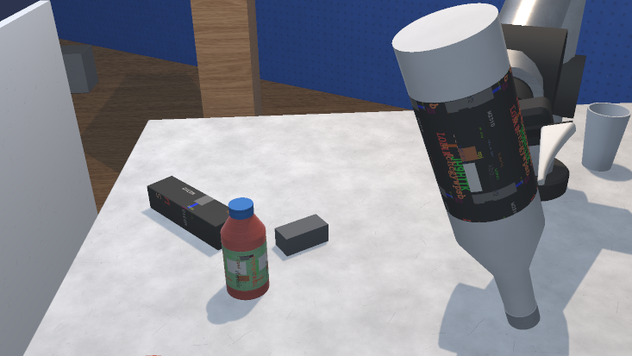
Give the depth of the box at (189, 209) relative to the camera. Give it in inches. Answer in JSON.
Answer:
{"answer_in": 33.0}
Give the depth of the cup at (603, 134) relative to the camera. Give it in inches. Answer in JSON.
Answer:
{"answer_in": 38.2}
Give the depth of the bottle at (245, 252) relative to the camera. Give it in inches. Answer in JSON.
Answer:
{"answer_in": 27.0}
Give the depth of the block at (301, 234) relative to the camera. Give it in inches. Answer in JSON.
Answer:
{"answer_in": 31.5}
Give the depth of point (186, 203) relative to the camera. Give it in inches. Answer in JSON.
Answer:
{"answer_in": 33.5}
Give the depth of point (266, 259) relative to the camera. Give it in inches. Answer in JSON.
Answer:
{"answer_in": 28.3}
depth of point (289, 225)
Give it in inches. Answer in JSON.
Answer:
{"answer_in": 32.2}
